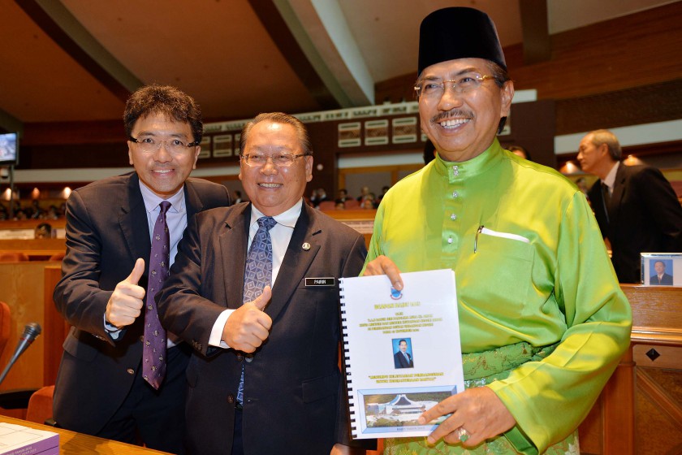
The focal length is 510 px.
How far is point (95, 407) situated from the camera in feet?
5.85

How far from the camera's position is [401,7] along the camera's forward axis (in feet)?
34.9

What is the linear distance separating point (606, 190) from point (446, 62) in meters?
3.35

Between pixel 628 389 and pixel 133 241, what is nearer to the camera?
pixel 133 241

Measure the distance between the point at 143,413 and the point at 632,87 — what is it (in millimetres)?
10579

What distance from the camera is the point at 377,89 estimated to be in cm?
1359

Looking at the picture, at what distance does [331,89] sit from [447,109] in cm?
1152

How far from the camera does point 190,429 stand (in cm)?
159

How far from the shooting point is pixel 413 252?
4.37 feet

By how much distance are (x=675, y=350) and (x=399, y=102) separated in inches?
424

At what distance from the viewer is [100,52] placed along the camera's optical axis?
40.3ft

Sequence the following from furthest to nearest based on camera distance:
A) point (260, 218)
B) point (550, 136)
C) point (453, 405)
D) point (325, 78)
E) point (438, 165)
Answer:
point (325, 78) → point (550, 136) → point (260, 218) → point (438, 165) → point (453, 405)

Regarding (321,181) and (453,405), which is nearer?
(453,405)

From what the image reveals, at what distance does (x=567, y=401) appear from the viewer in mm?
1076

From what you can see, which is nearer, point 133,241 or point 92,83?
point 133,241

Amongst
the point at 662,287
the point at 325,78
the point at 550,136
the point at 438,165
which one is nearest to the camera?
the point at 438,165

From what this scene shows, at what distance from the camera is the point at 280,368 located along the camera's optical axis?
1.52m

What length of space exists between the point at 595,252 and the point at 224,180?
13850 millimetres

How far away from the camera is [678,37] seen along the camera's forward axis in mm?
9406

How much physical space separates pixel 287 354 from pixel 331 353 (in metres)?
0.14

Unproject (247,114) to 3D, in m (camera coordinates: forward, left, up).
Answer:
(14.95, 2.74, 3.28)

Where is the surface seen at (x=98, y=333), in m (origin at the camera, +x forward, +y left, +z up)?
(1.54, 0.73, -0.32)

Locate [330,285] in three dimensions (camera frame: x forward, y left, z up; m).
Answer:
(1.59, 0.03, -0.18)
